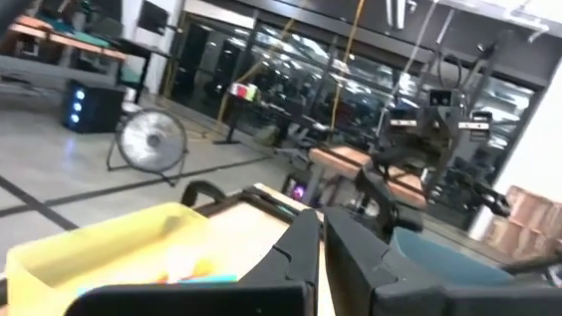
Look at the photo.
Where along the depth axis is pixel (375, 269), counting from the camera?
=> About 64 mm.
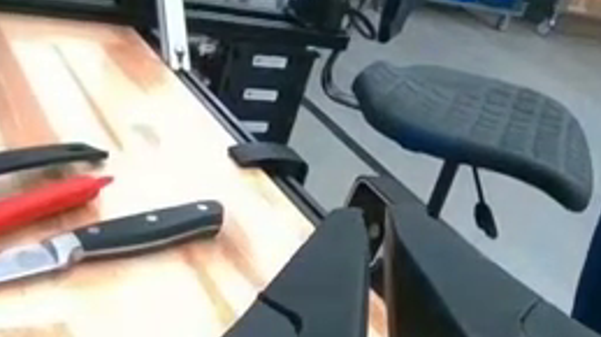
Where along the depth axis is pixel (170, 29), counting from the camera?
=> About 718 mm.
